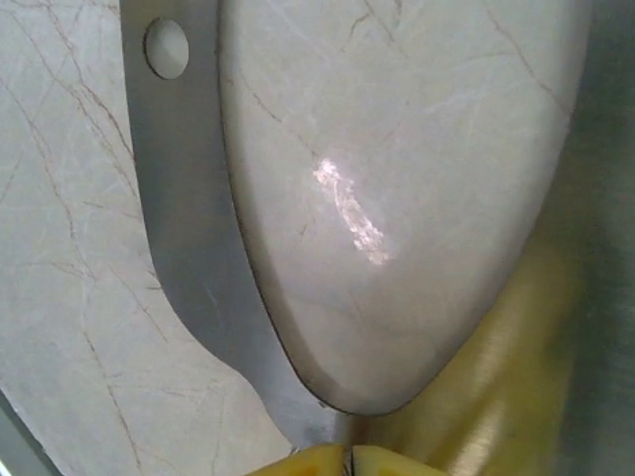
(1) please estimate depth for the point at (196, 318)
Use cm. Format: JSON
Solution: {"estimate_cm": 10.6}
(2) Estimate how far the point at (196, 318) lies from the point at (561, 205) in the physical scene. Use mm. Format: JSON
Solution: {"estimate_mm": 70}
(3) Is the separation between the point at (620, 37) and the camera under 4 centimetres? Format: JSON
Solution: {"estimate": false}
